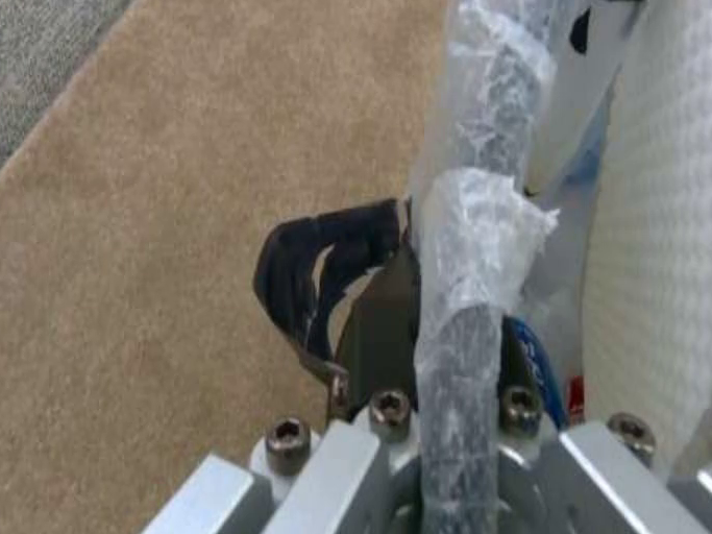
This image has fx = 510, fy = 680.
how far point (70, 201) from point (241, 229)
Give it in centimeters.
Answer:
14.7 centimeters
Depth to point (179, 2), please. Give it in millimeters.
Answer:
582 millimeters
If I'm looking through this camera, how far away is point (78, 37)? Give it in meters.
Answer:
0.528 meters
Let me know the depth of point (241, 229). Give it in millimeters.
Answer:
497 millimeters
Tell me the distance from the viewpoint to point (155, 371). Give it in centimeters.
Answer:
42.3 centimeters
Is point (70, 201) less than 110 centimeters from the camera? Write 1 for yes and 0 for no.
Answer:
1
